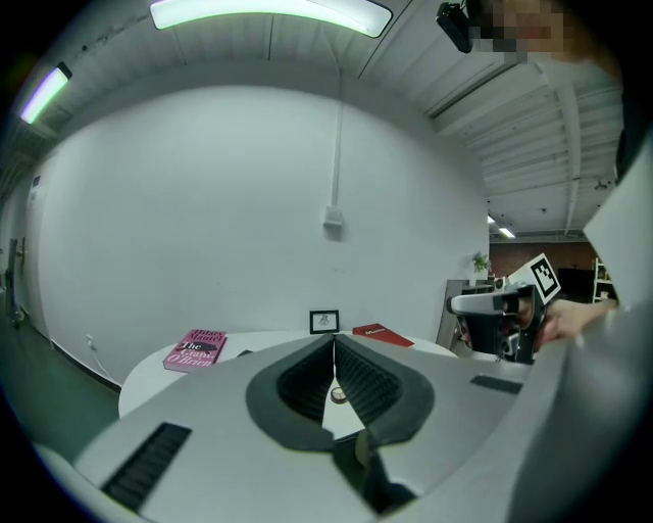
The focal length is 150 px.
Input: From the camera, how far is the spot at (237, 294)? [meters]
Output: 0.646
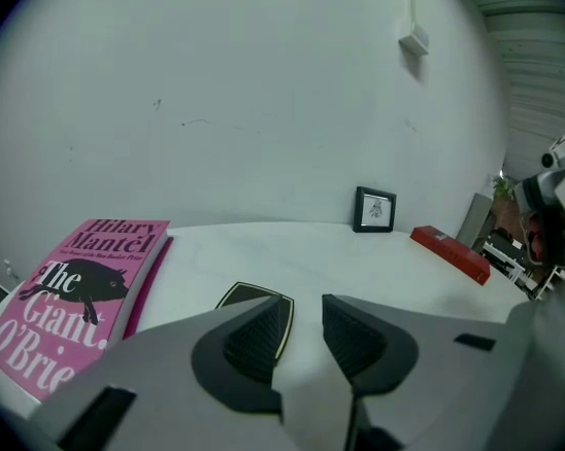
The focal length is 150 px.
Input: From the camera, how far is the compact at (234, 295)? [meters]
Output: 0.162
